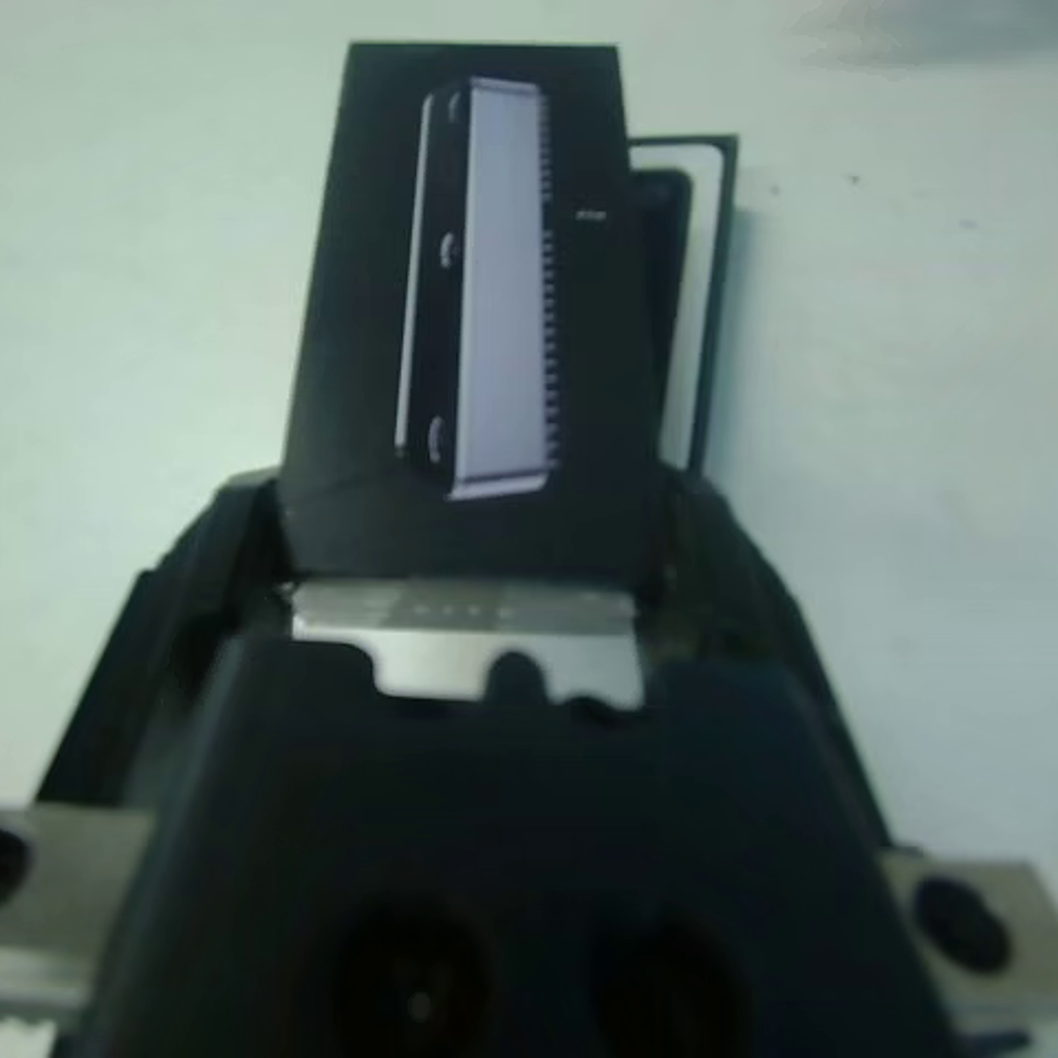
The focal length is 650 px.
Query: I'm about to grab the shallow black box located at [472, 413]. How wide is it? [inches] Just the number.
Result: 2.1
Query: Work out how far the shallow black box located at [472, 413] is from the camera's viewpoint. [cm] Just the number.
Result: 9.9
